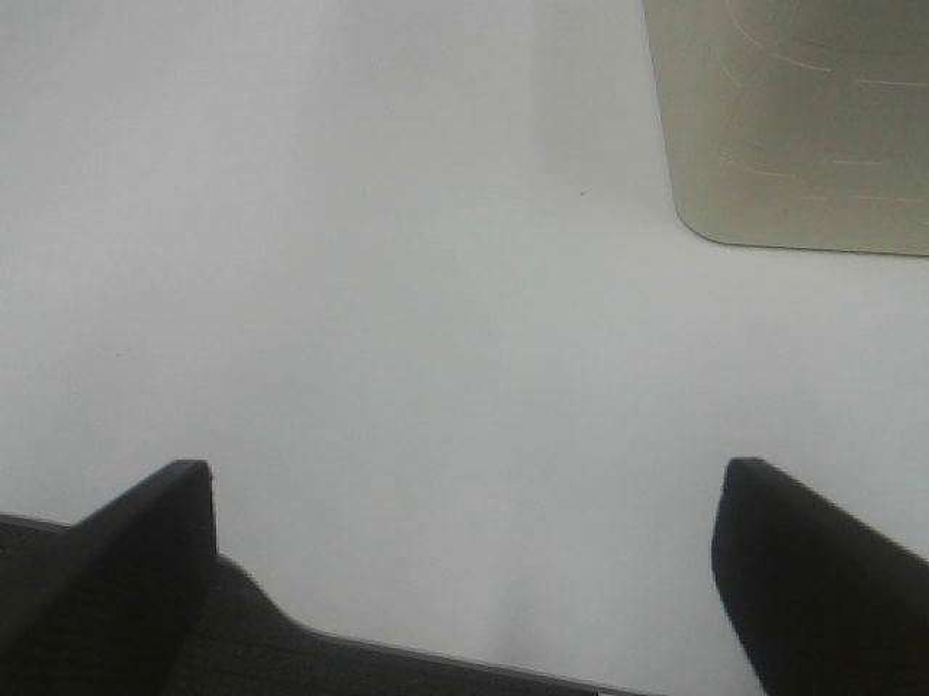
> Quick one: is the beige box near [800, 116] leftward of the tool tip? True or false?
False.
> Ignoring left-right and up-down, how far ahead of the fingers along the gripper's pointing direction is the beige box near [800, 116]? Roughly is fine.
The approach-axis offset between the TCP and the beige box near [800, 116] is 0.25m.
